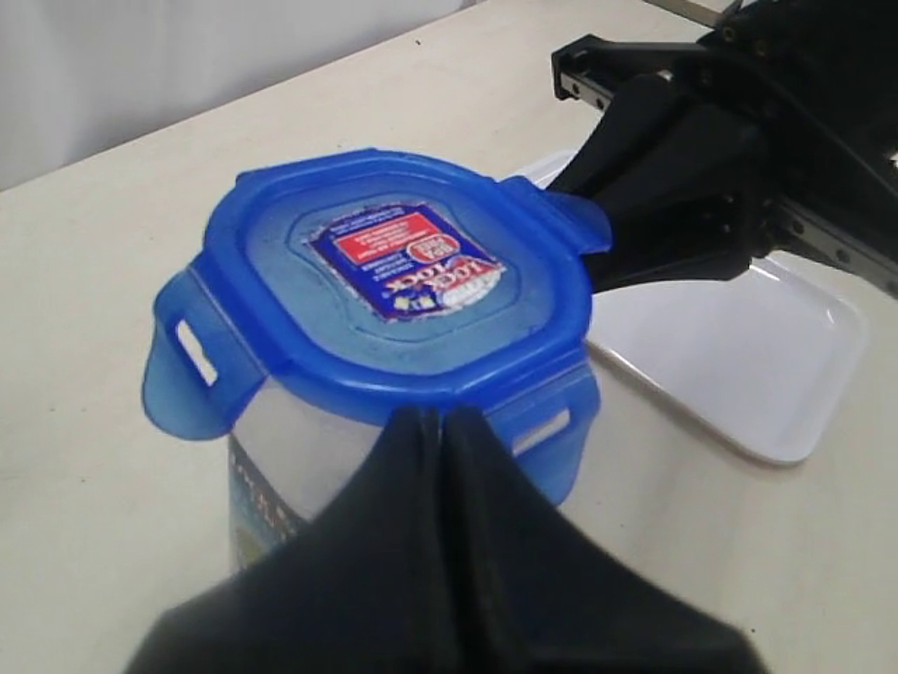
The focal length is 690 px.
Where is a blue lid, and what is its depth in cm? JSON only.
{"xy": [375, 280], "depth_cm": 14.7}
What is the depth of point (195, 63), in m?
0.503
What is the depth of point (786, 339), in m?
0.452
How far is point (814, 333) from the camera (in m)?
0.462
